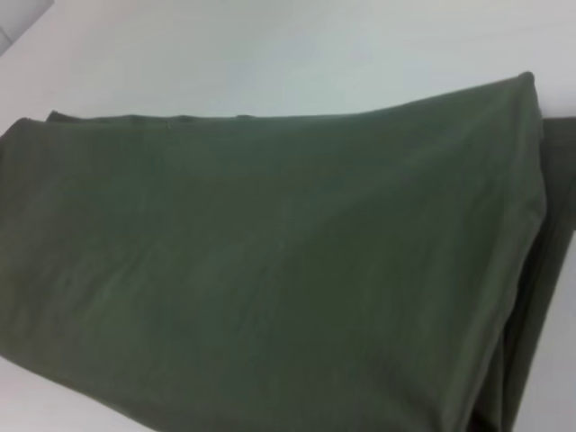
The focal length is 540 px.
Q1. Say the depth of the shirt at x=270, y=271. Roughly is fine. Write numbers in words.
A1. Twelve inches.

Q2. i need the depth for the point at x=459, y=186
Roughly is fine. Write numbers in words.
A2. Eleven inches.

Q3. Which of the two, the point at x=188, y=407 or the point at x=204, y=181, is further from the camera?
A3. The point at x=204, y=181.

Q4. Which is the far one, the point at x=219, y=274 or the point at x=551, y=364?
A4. The point at x=219, y=274.

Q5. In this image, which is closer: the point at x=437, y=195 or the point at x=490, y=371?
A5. The point at x=490, y=371.

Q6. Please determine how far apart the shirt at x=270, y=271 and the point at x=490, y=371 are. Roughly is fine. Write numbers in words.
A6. Five inches.

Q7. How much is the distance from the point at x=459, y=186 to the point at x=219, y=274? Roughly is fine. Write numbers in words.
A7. Six inches.

